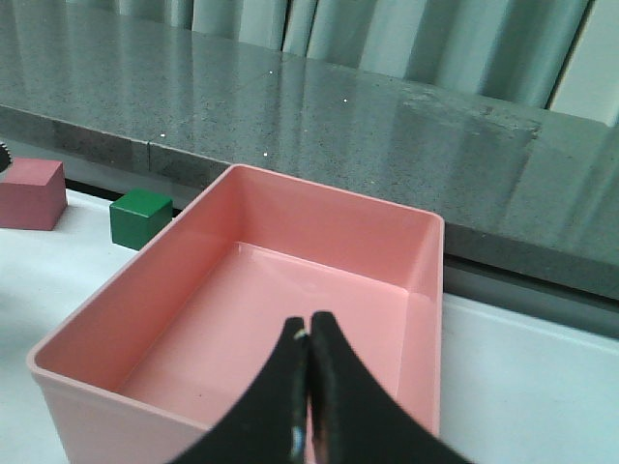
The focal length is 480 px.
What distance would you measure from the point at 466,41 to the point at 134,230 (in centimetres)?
83.4

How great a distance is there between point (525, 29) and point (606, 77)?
0.190 metres

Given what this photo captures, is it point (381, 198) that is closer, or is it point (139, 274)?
point (139, 274)

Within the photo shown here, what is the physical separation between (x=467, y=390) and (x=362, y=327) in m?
0.111

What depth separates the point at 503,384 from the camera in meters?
0.455

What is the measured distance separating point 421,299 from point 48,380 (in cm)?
32.1

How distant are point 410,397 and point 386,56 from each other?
0.865 meters

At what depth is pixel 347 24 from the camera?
106.0cm

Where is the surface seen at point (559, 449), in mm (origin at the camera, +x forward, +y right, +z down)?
(402, 212, 192)

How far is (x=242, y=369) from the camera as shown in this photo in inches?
16.22

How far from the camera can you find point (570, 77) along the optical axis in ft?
3.292

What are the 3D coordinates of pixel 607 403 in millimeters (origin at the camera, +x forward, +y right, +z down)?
(455, 286, 173)

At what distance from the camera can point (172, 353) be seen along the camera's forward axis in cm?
41.4

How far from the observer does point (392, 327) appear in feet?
1.608

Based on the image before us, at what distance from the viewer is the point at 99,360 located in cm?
34.1

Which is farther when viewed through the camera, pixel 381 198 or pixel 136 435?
pixel 381 198

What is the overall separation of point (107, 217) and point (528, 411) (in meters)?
0.496

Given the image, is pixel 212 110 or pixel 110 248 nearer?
pixel 110 248

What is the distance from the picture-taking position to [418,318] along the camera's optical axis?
0.440 metres

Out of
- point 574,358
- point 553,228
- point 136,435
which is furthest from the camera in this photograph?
point 553,228

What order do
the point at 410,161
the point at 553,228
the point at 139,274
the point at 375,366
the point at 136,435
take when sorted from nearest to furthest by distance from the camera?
the point at 136,435 → the point at 139,274 → the point at 375,366 → the point at 553,228 → the point at 410,161

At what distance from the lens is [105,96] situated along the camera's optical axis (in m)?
0.663

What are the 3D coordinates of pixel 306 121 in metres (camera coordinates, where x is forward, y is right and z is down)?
(0.723, 0.000, -0.151)
